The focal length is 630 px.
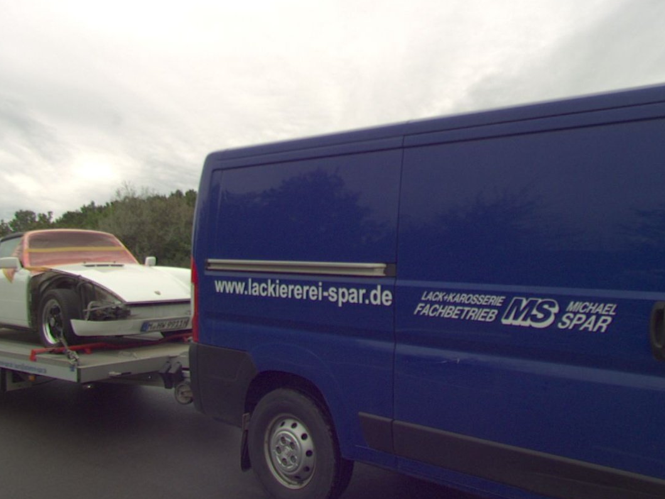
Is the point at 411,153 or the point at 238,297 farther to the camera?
the point at 238,297

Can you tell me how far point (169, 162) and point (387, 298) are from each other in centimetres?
208

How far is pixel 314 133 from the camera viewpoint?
11.5ft

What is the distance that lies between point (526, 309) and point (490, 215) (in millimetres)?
419

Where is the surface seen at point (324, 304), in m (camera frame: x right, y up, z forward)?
(-0.04, -0.30, 3.49)

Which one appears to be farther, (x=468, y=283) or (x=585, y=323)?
(x=468, y=283)

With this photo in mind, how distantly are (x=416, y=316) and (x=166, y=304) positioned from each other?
206 cm

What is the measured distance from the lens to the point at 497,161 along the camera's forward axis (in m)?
2.98

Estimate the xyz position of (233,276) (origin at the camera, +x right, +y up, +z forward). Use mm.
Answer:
(-632, -166, 3980)

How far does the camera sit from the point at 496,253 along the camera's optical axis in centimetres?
265

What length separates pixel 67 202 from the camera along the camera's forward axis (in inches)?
216

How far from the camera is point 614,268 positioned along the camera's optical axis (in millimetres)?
2588

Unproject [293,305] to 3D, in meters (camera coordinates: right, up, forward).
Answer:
(-0.23, -0.32, 3.62)

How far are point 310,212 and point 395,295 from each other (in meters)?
0.76

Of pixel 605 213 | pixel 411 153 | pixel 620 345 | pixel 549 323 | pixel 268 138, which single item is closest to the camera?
pixel 620 345

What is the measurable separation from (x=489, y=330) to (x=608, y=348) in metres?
0.50

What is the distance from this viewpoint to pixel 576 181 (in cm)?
443

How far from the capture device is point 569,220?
2738 mm

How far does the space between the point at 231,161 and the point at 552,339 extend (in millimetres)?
2321

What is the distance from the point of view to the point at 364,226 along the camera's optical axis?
3322 mm

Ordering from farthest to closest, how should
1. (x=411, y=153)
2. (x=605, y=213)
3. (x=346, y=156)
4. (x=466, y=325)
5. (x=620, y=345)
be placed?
(x=605, y=213) > (x=346, y=156) > (x=411, y=153) > (x=466, y=325) > (x=620, y=345)

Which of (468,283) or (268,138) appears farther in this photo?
(268,138)

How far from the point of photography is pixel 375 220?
324cm
